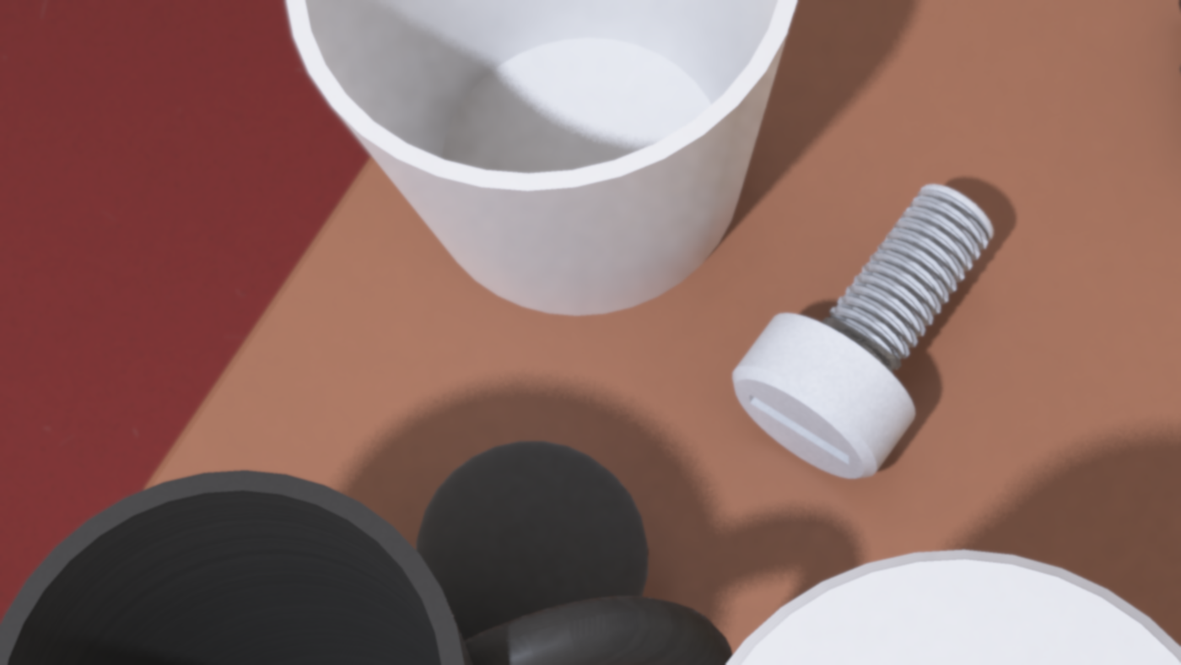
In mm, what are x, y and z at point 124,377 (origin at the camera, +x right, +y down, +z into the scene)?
(-247, 24, 1442)

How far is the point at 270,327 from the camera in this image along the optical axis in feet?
1.672

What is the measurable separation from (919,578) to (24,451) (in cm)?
113.9

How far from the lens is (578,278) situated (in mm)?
480

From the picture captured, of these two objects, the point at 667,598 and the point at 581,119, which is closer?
the point at 667,598

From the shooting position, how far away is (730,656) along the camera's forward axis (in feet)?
1.325

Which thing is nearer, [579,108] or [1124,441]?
[1124,441]

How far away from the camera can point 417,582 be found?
1.202ft

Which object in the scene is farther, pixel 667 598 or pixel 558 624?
pixel 667 598

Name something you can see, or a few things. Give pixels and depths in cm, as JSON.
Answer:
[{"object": "bolt", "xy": [861, 343], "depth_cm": 47.3}]

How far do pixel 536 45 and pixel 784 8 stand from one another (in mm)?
94

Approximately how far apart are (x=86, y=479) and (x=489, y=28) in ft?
3.106

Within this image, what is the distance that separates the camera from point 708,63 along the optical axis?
50.9 cm

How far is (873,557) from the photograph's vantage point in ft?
1.577

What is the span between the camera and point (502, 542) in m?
0.446

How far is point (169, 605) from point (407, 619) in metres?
0.035

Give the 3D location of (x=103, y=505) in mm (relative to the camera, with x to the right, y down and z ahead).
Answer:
(-253, 89, 1413)

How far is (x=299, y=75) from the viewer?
1508 millimetres
